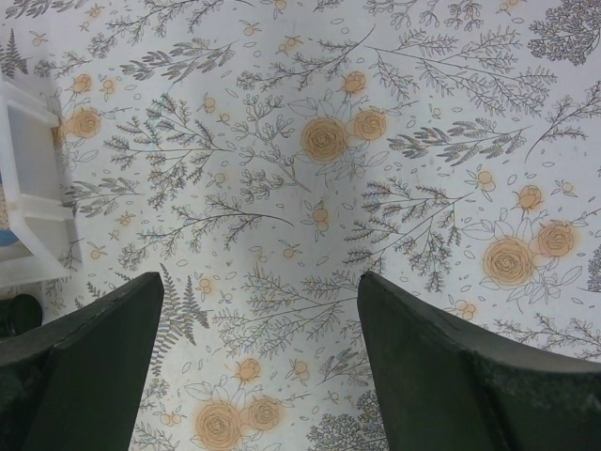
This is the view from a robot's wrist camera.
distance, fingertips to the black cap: 11.4 inches
